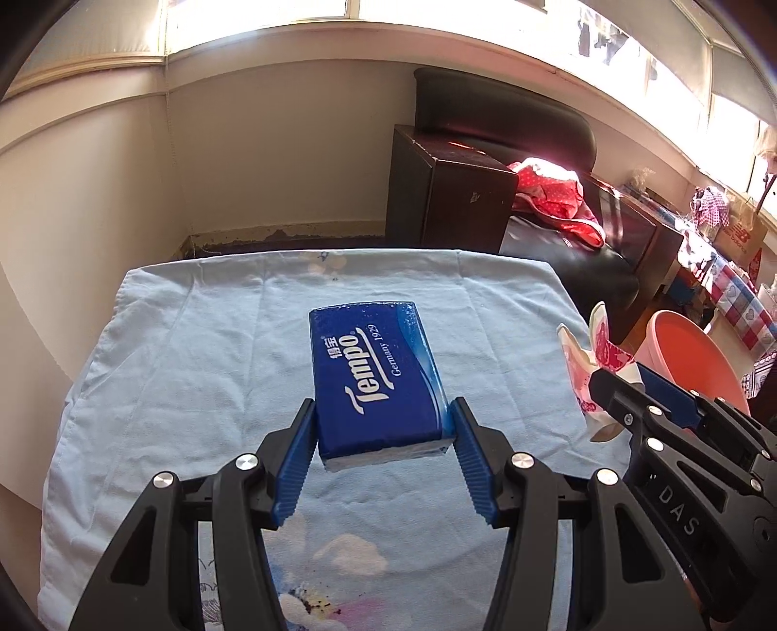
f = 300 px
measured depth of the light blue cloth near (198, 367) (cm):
20.6
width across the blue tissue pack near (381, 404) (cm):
5.0
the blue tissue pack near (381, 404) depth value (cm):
10.9
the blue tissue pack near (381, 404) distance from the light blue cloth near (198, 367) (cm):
17.8
